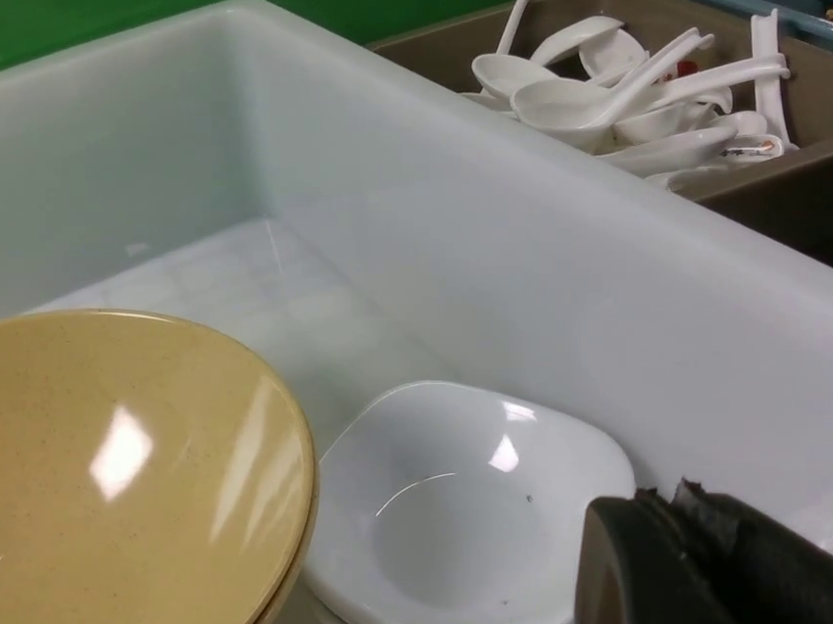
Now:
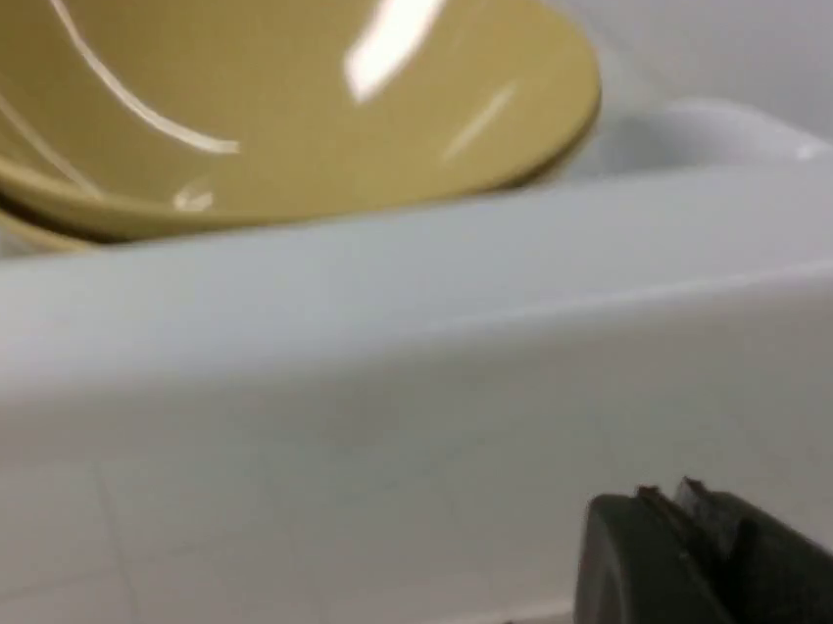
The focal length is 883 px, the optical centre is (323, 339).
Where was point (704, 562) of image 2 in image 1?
on the gripper
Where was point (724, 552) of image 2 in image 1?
on the gripper
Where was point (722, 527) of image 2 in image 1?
on the gripper
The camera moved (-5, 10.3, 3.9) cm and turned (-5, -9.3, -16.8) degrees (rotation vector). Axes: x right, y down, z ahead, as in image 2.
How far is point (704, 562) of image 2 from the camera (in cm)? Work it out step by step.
Same point in image 1: it moves with the camera, so can't triangulate
Estimated depth ≈ 10.1 cm
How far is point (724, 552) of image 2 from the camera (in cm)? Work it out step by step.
Same point in image 1: it moves with the camera, so can't triangulate
Estimated depth ≈ 10.0 cm
